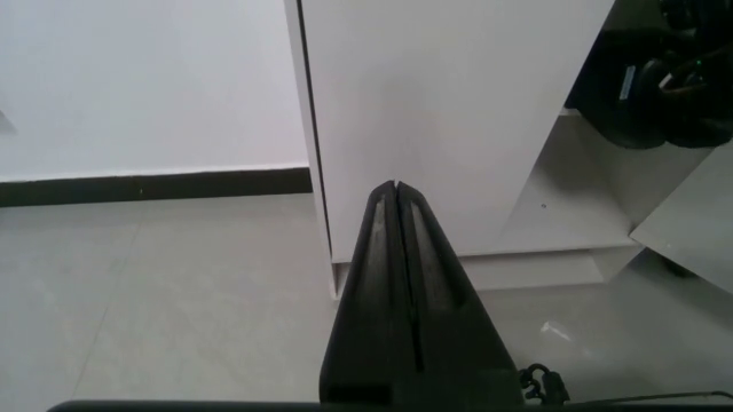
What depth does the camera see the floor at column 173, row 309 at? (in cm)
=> approx. 51.2 centimeters
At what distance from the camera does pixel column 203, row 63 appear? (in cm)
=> approx. 45.5 centimeters
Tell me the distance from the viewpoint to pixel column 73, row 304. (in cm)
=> approx. 51.4 centimeters
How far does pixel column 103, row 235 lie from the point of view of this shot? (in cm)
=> approx. 57.5 centimeters
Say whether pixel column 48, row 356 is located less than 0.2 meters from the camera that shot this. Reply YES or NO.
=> NO
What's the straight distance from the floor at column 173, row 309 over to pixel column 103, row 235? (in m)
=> approx. 0.183 meters
